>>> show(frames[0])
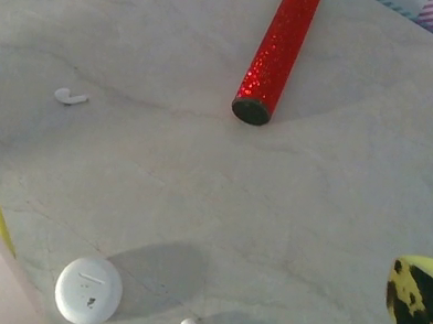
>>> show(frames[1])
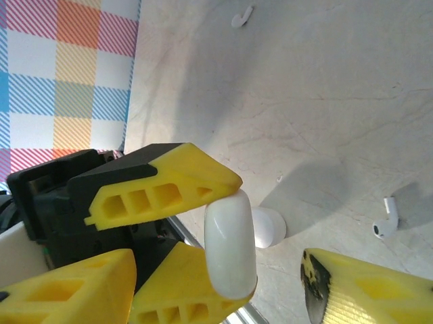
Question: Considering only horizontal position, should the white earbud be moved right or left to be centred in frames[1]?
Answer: Left

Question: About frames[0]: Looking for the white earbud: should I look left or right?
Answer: Left

